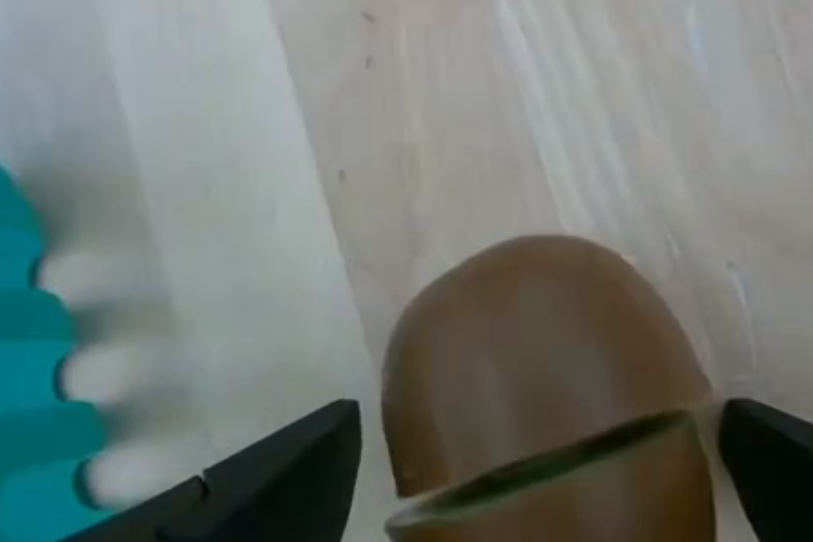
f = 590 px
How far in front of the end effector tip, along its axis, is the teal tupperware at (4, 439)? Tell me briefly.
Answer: The approach-axis offset between the TCP and the teal tupperware at (4, 439) is 7 millimetres.
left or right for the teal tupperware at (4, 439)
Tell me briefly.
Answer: The lateral correction needed for the teal tupperware at (4, 439) is to the left.
